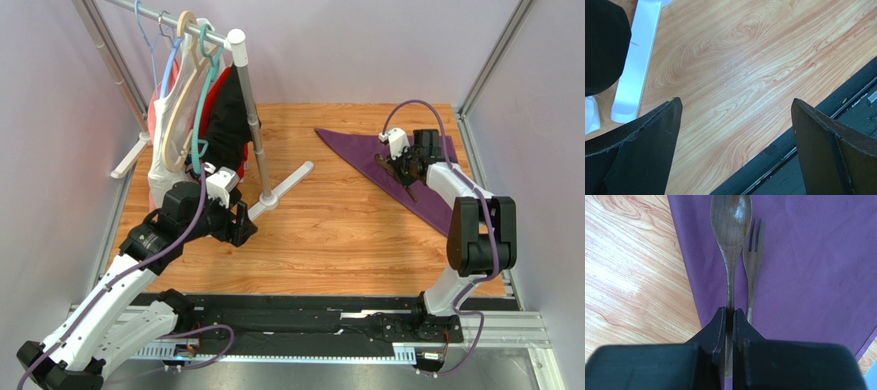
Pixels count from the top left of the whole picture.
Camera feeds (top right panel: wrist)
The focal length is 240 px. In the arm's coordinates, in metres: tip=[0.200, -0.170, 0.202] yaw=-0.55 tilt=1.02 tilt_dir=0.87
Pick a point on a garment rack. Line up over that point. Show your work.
Garment rack: pixel (638, 60)
Spot straight below the gripper: (703, 104)
Offset right in the picture: about -0.088 m
Offset up in the picture: about 0.054 m
Picture right, in the arm's axes = (cos(yaw), sin(yaw)) = (cos(-0.55), sin(-0.55)) = (0.853, -0.523)
Picture up, in the arm's axes = (-sin(yaw), cos(yaw)) = (0.523, 0.853)
Move = offset right * picture right + offset up * picture up = -0.088 * (0.853, -0.523) + 0.054 * (0.523, 0.853) = (-0.047, 0.092) m
Target = tip + move = (0.200, -0.170) + (-0.047, 0.092) = (0.153, -0.078) m
Distance to move = sqrt((-0.047)^2 + 0.092^2) = 0.103 m
Lined up before the move (within 0.02 m)? 0.103 >= 0.02, so no
